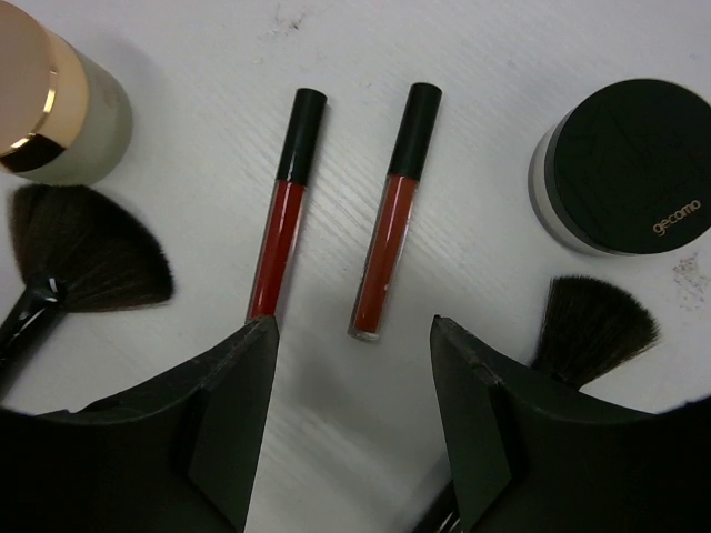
estimated depth of pixel (128, 124): 18 cm
estimated depth of pixel (189, 38): 18 cm
estimated depth of pixel (559, 374): 17 cm
estimated depth of pixel (510, 174): 18 cm
